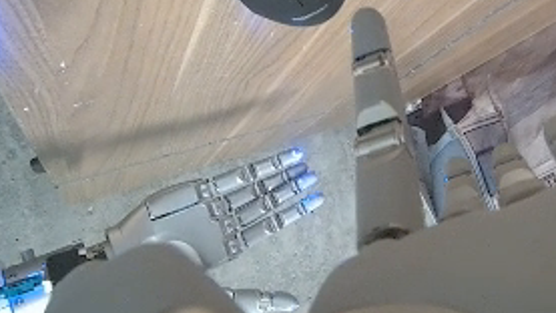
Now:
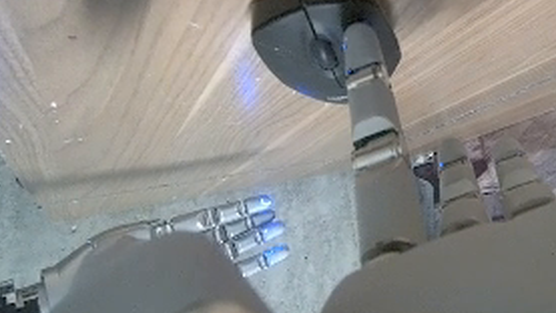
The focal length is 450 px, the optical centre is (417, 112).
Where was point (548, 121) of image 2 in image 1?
[523, 50]
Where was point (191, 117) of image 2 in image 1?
[183, 70]
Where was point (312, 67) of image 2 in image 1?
out of view
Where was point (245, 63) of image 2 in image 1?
[222, 6]
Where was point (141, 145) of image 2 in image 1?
[142, 105]
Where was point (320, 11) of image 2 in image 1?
out of view
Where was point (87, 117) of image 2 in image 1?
[92, 76]
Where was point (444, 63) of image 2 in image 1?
out of view
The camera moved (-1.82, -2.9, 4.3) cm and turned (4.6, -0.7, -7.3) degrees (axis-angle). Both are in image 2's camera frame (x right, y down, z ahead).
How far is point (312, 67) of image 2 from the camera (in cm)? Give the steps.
Match in image 1: out of view, so can't triangulate
Estimated depth ≈ 19.2 cm
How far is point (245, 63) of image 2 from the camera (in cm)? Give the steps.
Match in image 1: (222, 6)
Lens distortion: small, but non-square pixels can throw off triangulation
Estimated depth ≈ 24.9 cm
